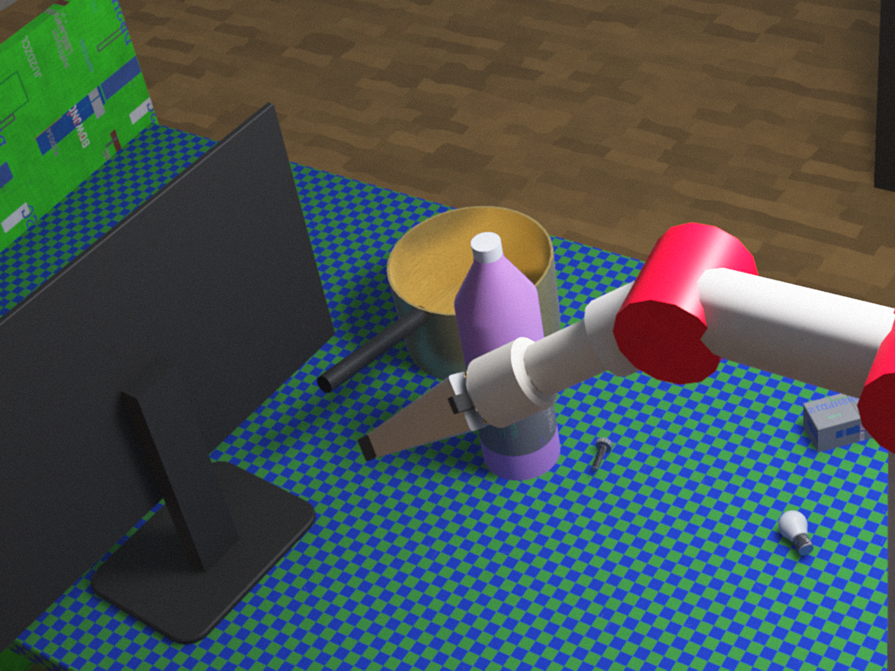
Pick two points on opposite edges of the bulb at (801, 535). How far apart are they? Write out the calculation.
True span ≈ 4.7 cm
Opposite edges: (783, 514), (813, 548)
Apparent span = sqrt((813 - 783)^2 + (548 - 514)^2) = 45 px
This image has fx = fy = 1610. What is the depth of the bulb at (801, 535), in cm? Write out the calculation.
Depth = focal length * true span / apparent span = 1610 * 4.7 / 45 = 168.2 cm
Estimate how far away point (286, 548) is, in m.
1.762
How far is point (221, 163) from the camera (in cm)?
159.6
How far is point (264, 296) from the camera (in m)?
1.718
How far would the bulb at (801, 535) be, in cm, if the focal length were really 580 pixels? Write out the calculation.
Depth = focal length * true span / apparent span = 580 * 4.7 / 45 = 60.6 cm
